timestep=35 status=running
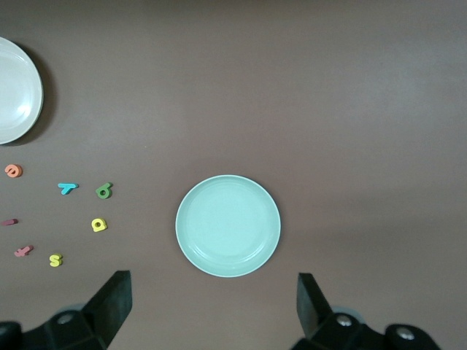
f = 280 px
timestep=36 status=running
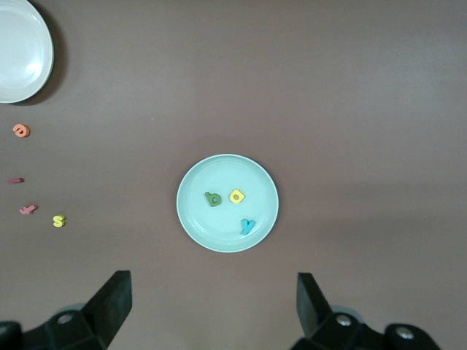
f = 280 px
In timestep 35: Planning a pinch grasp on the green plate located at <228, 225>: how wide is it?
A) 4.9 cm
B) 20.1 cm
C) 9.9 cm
B) 20.1 cm
